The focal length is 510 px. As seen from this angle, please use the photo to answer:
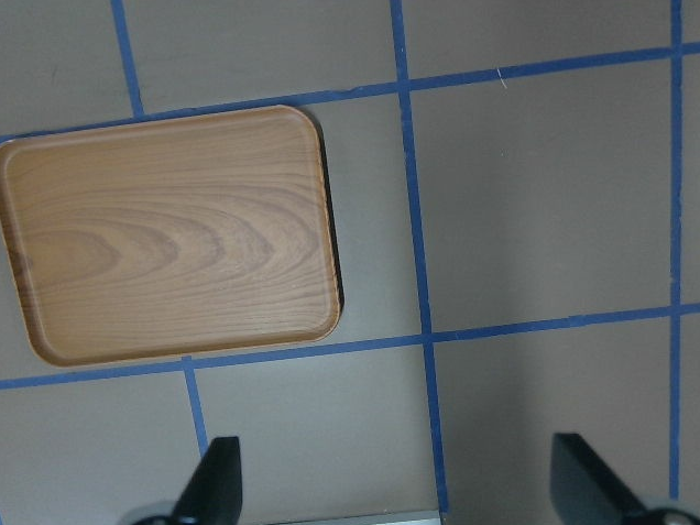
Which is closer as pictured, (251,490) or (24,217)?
(24,217)

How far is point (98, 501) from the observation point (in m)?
0.549

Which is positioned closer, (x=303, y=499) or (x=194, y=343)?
(x=194, y=343)

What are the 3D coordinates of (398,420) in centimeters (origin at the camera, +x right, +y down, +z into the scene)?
(5.0, 16.3, 52.3)

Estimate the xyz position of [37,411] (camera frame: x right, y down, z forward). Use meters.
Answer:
(-0.324, 0.154, 0.529)

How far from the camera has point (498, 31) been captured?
1.471ft

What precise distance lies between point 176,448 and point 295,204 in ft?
0.942

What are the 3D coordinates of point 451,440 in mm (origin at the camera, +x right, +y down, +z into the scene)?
(105, 185, 527)

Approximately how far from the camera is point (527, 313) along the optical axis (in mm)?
498

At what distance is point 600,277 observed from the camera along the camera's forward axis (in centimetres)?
49.0

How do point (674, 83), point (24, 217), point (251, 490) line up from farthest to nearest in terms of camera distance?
point (251, 490) → point (24, 217) → point (674, 83)

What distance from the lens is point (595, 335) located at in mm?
501

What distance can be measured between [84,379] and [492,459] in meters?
0.428

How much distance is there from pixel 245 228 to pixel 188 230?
55 millimetres

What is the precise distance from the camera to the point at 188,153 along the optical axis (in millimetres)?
473

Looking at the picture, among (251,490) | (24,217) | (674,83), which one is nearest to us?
(674,83)

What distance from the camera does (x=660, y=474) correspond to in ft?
1.737

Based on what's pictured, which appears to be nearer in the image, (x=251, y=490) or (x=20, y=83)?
(x=20, y=83)

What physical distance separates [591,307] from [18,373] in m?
0.579

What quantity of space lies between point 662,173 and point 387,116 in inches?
10.18

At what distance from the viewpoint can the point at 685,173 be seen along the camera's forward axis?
469mm

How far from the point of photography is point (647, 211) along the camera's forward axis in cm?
47.6

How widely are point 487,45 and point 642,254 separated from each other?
24.5 cm
